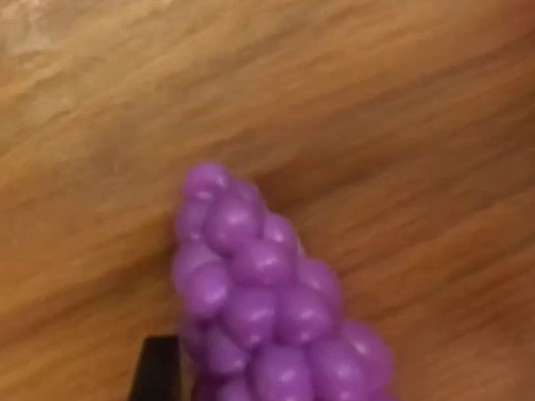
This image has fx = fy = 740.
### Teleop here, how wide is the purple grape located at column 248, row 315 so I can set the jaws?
About 1.1 cm.

